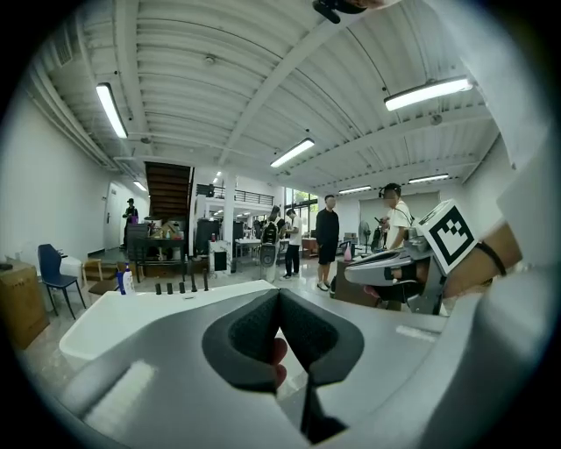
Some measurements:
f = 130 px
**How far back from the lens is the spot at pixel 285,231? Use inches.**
107.8 in

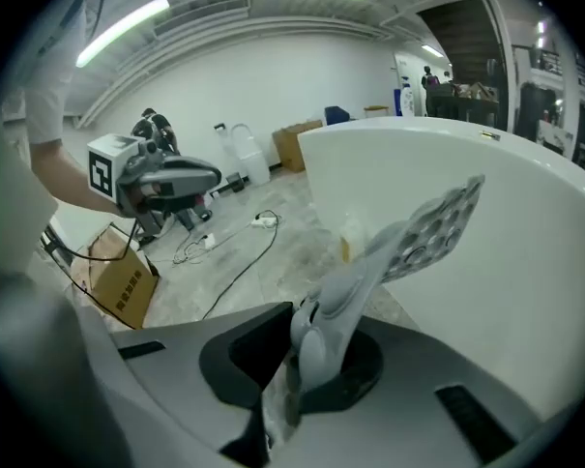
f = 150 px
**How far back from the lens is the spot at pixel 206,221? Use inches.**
66.7 in

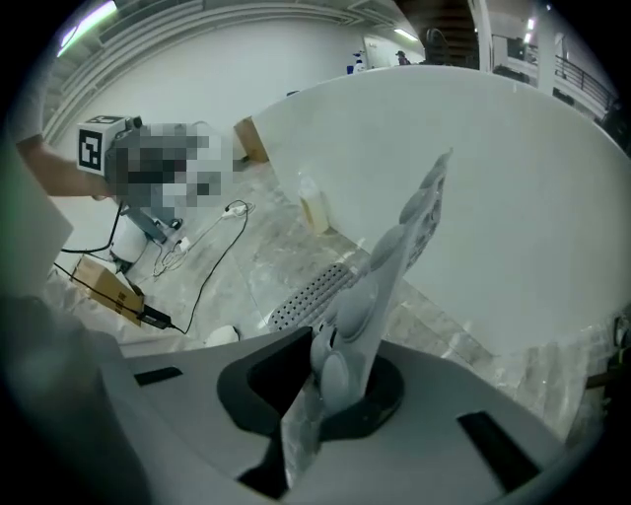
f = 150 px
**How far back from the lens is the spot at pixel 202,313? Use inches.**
24.4 in

